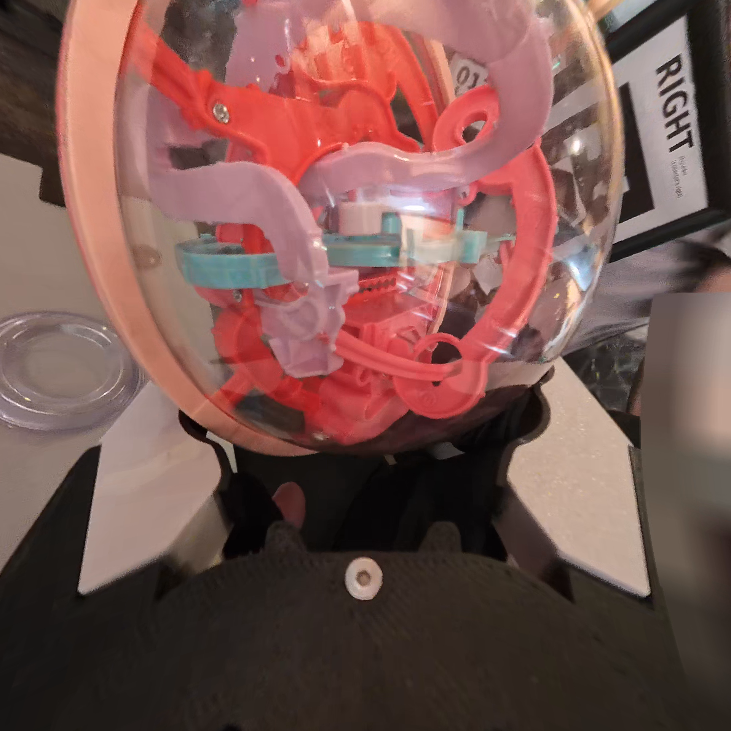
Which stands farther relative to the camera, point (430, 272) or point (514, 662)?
point (430, 272)

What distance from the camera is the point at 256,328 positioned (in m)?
0.067

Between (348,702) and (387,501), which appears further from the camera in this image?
(387,501)

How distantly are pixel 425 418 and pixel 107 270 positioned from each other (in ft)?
0.248

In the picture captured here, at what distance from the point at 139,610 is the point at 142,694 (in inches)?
0.52

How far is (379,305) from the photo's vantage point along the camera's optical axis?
0.221 feet

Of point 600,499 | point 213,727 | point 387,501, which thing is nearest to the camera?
point 213,727

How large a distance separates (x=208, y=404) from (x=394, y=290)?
5.3 cm

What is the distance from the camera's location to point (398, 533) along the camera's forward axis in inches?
15.73

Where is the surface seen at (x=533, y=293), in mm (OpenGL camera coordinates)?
(40, 17, -73)

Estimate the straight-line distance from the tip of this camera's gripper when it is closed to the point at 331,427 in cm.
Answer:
7.7

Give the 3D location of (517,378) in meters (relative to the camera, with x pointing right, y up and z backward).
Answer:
(0.041, -0.003, -0.083)

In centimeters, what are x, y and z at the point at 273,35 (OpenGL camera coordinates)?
(-1.7, 5.9, -5.5)

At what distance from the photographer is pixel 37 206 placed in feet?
0.948

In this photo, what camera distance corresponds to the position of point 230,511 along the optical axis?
7.0 cm

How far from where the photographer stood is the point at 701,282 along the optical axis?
0.527m

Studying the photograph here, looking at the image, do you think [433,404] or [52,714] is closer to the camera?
[52,714]

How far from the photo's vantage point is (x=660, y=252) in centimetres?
52.0

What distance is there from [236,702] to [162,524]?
0.034 meters

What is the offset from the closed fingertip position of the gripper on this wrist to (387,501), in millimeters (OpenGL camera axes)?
(32, -218, -303)

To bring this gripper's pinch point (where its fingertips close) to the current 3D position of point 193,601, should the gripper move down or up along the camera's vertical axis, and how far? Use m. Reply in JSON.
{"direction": "down", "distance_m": 0.051}

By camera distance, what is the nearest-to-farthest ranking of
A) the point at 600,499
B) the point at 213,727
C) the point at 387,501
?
1. the point at 213,727
2. the point at 600,499
3. the point at 387,501

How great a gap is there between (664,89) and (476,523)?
1.652 ft

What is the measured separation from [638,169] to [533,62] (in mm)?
463

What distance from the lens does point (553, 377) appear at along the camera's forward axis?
101 mm

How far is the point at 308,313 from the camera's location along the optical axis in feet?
0.214

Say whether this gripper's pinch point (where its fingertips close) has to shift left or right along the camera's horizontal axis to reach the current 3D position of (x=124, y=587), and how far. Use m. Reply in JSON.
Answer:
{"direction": "left", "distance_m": 0.041}
